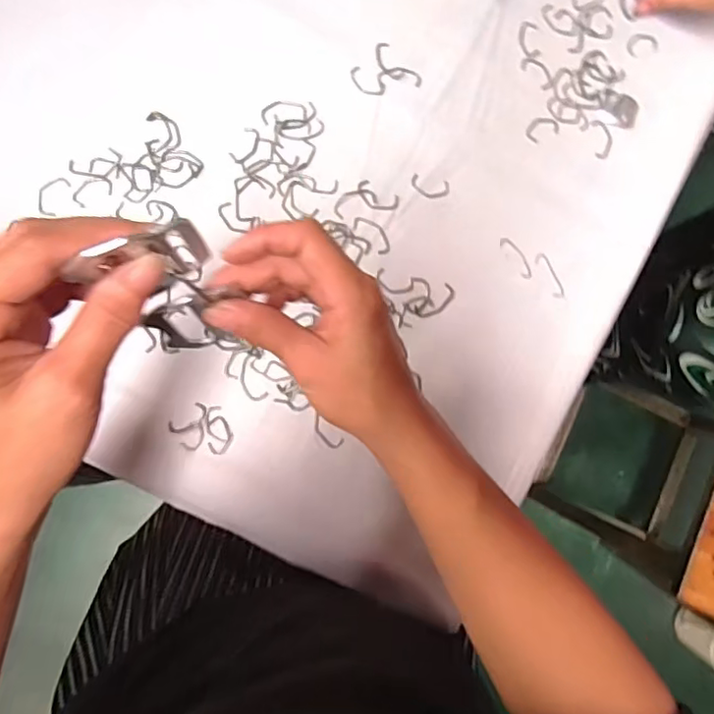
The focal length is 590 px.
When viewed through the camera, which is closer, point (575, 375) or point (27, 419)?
point (27, 419)

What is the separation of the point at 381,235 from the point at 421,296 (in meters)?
0.06

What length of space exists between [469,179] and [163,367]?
0.994ft

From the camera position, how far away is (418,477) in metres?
0.30

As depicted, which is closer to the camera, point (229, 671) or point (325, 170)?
point (229, 671)

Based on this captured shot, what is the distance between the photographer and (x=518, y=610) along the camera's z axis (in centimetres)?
30.6

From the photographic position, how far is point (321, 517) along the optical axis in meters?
0.49

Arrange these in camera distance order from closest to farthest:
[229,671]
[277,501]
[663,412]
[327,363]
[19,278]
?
[19,278] → [327,363] → [229,671] → [277,501] → [663,412]

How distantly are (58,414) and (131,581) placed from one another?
349mm

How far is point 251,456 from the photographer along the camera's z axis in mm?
490

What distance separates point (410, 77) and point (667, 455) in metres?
1.05

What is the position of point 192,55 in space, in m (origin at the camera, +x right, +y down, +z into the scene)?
(-0.136, -0.249, 0.474)

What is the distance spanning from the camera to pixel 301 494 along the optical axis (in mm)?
490

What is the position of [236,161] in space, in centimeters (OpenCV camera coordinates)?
(-9.9, -16.3, 48.3)

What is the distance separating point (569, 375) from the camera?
51.4 cm

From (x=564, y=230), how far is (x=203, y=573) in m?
0.43

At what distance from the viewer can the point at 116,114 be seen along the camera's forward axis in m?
0.47

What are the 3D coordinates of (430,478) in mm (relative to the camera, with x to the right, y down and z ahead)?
(37, 60, 298)

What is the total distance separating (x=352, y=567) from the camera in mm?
485

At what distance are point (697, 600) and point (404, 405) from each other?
2.066 feet

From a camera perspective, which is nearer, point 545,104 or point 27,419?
point 27,419

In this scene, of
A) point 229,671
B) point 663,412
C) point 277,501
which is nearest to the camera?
point 229,671

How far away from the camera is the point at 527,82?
50.1 centimetres
